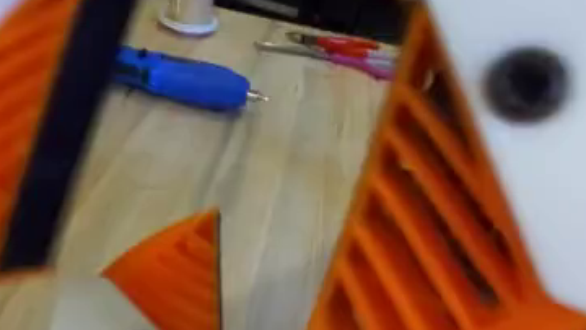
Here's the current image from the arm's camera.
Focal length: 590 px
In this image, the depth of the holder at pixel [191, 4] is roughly seventy-eight centimetres.
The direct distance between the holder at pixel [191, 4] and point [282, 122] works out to twenty-five centimetres.
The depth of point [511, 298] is ten centimetres.
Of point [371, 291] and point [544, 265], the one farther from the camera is point [371, 291].
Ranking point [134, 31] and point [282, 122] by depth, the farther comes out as point [134, 31].
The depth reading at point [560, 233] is nine centimetres.
